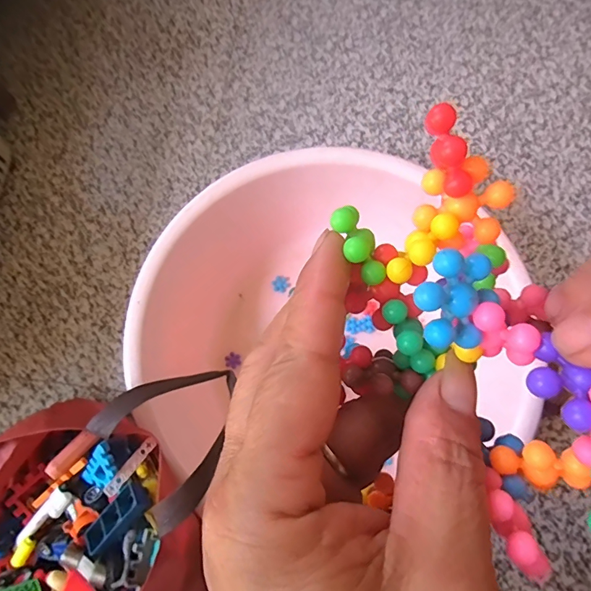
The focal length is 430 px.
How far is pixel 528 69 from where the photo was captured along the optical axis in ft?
2.631

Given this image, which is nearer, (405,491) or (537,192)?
(405,491)

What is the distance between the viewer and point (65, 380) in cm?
69.7

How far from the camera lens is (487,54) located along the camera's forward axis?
815 millimetres

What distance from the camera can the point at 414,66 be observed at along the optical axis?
814 millimetres

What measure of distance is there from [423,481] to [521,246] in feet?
2.286

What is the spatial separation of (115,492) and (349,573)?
1.330 ft

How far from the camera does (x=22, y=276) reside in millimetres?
745

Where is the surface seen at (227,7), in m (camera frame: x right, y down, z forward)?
(-0.138, -0.583, 0.873)

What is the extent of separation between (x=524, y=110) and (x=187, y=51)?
25.46 inches

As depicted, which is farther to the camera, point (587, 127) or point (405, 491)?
point (587, 127)

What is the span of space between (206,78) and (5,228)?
461 millimetres

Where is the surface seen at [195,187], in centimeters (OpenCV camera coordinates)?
(-17.9, -19.4, 76.9)

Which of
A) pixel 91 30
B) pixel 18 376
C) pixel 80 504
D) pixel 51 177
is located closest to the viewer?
pixel 80 504

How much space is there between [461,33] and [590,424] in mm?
939

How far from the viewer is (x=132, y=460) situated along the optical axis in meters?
0.440

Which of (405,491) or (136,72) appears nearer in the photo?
(405,491)

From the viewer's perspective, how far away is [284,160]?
0.587 m

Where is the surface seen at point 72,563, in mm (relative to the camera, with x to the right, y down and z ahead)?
(-211, 254, 408)

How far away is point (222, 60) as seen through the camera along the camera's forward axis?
83.8cm

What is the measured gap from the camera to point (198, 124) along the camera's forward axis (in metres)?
0.800

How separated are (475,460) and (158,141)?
0.815 m

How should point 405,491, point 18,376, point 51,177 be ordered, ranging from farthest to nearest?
point 51,177 → point 18,376 → point 405,491
